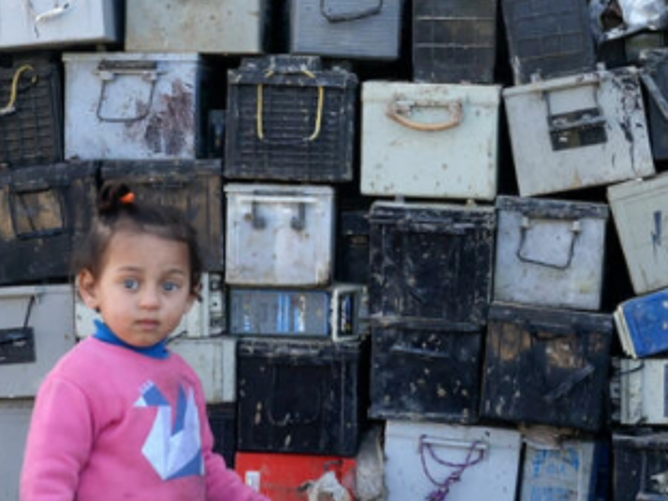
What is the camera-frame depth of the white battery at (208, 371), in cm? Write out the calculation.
Opposite edges: (210, 337), (210, 404)
Actual span across the line of sight ≈ 26.8 cm
Span in the image = 404 - 337 = 67 px
Focal length ≈ 1420 px
Depth = focal length * actual span / span in the image = 1420 * 26.8 / 67 = 568.0 cm
